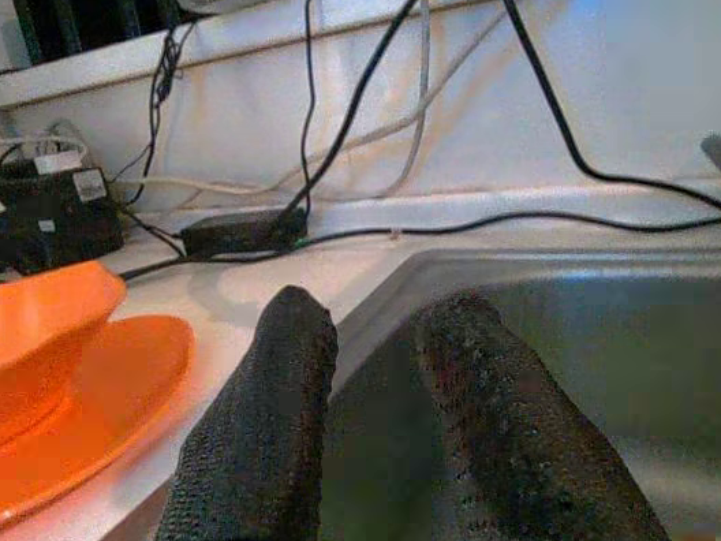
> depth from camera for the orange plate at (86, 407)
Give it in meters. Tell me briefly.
The orange plate at (86, 407) appears at a camera distance of 0.288 metres.
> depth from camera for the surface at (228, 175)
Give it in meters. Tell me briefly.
The surface at (228, 175) appears at a camera distance of 0.617 metres.
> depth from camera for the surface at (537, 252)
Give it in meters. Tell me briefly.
The surface at (537, 252) appears at a camera distance of 0.432 metres.
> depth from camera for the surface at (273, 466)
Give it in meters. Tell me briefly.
The surface at (273, 466) appears at a camera distance of 0.060 metres.
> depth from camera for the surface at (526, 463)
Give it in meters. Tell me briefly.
The surface at (526, 463) appears at a camera distance of 0.064 metres.
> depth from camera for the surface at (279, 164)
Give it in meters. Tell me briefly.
The surface at (279, 164) appears at a camera distance of 0.581 metres.
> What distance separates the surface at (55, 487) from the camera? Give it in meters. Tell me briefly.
The camera sees the surface at (55, 487) at a depth of 0.214 metres.
